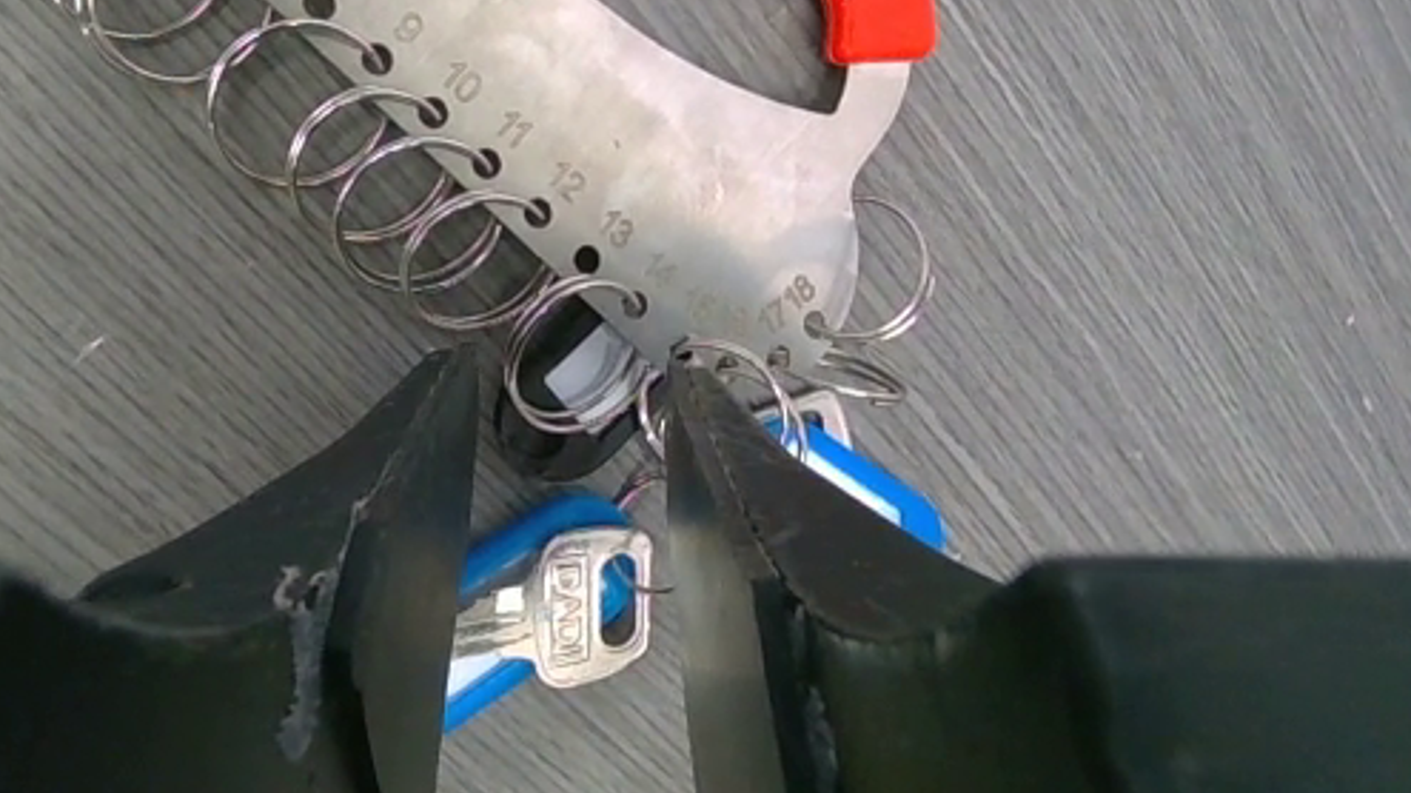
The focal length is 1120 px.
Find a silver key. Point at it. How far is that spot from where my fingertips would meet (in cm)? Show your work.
Where the fingertips would meet: at (564, 390), depth ~ 14.9 cm
Silver key: at (540, 620), depth ~ 16.4 cm
Ahead = object depth - fingertip depth = 16.4 - 14.9 = 1.5 cm
Right of the fingertips ~ -0.4 cm
Down from the fingertips ~ 3.6 cm
Distance = sqrt(ahead**2 + right**2 + down**2) = sqrt(1.5**2 + (-0.4)**2 + 3.6**2) = 3.9 cm
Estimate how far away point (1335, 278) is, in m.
0.243
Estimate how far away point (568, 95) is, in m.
0.160
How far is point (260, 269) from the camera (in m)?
0.149
